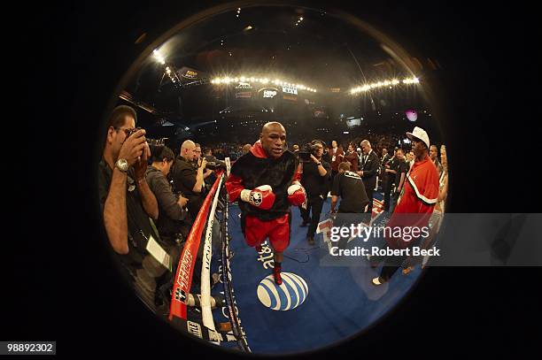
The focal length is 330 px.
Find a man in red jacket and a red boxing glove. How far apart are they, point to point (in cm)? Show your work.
Man in red jacket: at (267, 191), depth ~ 327.0 cm
Red boxing glove: at (259, 196), depth ~ 328.1 cm
Offset across the image ~ 8.7 cm
Depth offset = 328.1 - 327.0 = 1.1 cm
Distance = sqrt(offset across the image**2 + depth offset**2) = sqrt(8.7**2 + 1.1**2) = 8.8 cm
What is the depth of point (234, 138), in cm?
311.2
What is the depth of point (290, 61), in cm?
318.1
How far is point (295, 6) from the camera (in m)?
3.286
